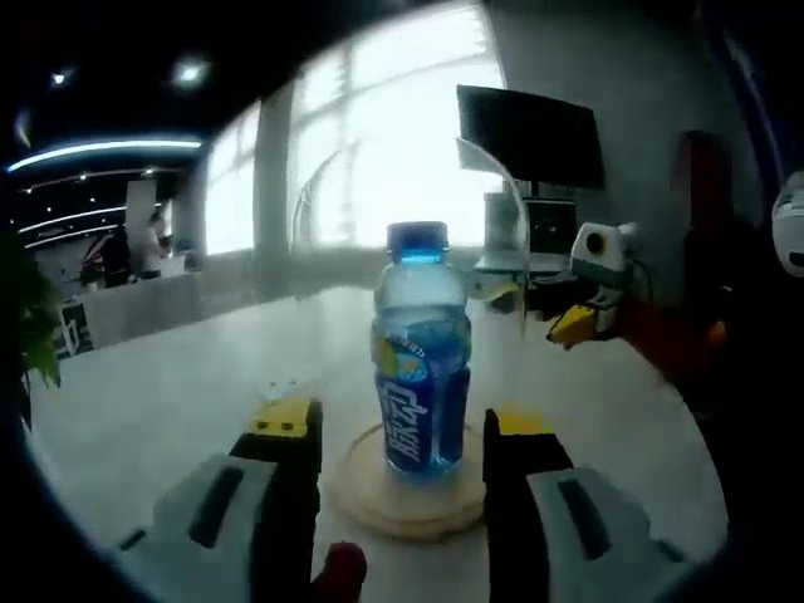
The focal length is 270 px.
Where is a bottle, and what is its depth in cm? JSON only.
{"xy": [423, 358], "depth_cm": 15.6}
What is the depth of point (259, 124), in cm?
210.3
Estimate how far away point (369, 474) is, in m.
0.203
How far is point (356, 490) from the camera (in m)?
0.182
